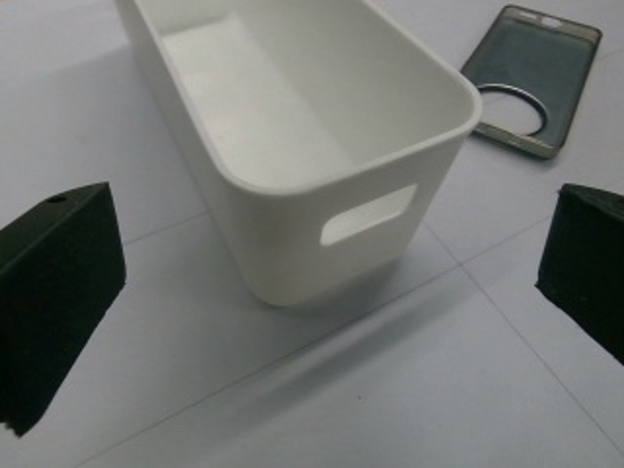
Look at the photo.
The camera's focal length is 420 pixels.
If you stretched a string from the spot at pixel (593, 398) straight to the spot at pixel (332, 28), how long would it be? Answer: 21.4 centimetres
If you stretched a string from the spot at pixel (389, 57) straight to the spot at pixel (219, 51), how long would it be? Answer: 17.8 centimetres
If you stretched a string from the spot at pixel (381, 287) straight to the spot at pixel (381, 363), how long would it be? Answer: 3.8 centimetres
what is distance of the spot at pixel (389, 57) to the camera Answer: 18.7 centimetres
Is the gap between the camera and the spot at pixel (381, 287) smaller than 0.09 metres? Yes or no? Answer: no
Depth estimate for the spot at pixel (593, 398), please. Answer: 18.4 centimetres
